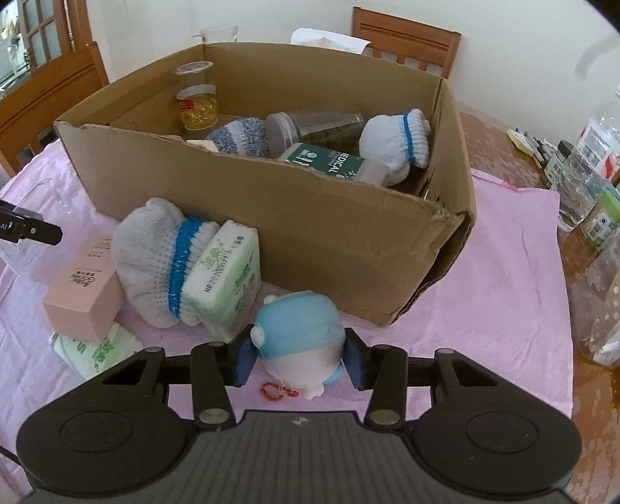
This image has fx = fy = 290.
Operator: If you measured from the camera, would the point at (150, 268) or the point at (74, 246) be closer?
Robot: The point at (150, 268) is the nearer one.
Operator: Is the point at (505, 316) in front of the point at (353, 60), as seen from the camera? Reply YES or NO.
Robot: YES
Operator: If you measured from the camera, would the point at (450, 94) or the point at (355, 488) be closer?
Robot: Closer: the point at (355, 488)
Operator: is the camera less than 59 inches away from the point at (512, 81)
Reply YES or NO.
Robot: YES
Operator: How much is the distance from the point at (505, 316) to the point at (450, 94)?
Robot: Looks like 7.1 inches.
